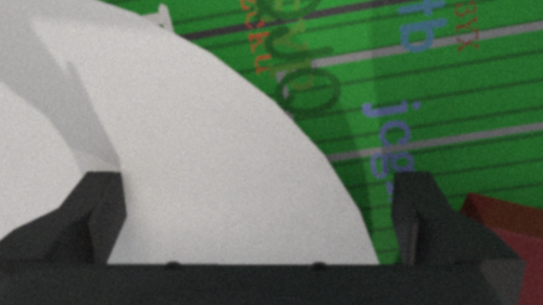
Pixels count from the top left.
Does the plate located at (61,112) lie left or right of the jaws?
My answer: left.
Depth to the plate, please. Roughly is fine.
Approximately 7 inches.
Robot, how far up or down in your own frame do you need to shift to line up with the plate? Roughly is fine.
Looks like 1 inch up.
